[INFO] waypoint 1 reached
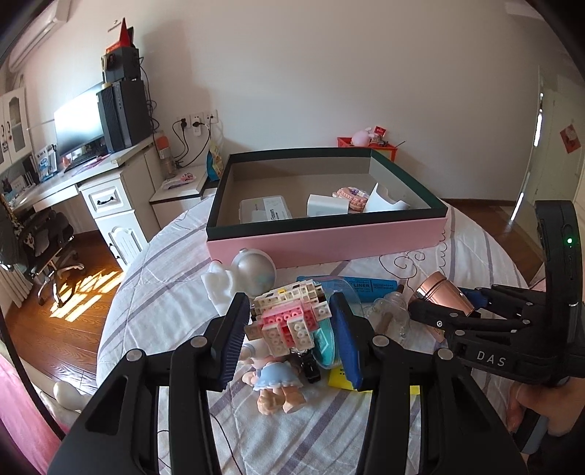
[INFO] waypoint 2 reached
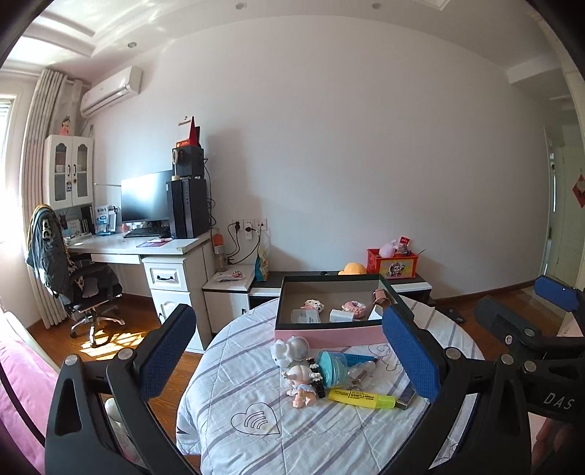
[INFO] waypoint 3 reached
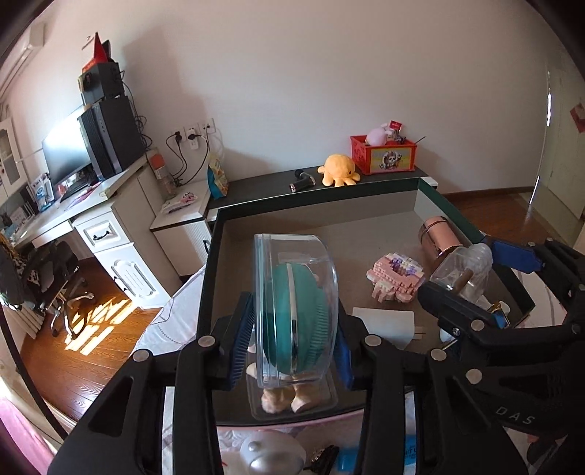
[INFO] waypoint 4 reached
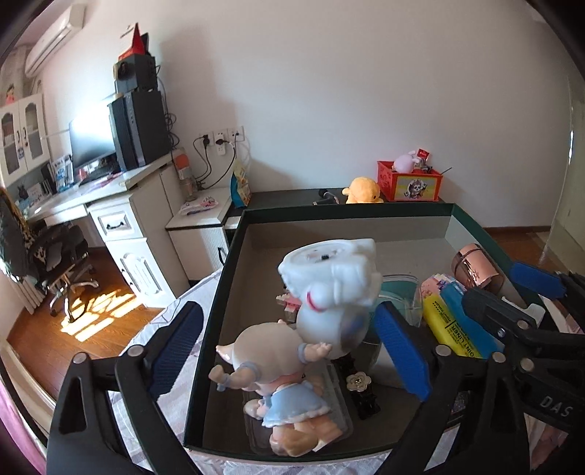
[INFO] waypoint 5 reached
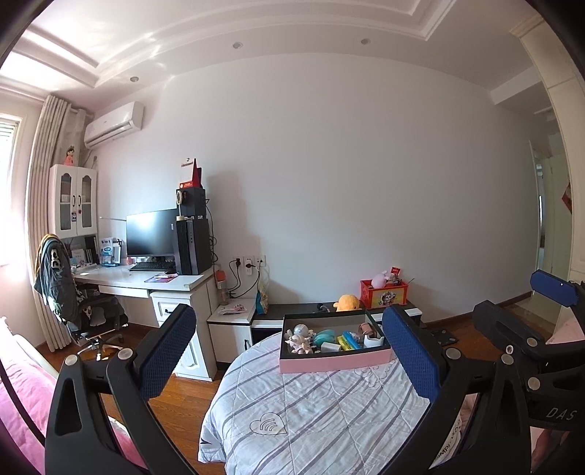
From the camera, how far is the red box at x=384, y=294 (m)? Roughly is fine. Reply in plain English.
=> 1.48 meters from the camera.
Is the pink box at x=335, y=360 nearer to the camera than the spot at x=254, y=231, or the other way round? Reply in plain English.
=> Going with the pink box at x=335, y=360.
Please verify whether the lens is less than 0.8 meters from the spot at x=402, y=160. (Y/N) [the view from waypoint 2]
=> N
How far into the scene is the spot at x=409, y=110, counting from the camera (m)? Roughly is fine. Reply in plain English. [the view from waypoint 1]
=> Close to 1.21 meters.
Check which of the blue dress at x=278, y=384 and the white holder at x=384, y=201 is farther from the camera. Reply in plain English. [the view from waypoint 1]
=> The white holder is further.
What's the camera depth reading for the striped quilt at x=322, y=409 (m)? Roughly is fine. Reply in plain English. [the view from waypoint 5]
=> Close to 0.35 meters.
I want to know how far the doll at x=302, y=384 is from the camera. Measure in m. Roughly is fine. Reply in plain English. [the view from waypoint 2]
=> The doll at x=302, y=384 sits about 0.29 meters away.
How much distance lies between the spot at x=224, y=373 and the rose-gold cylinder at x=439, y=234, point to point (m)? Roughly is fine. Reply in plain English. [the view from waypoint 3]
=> ~0.24 meters
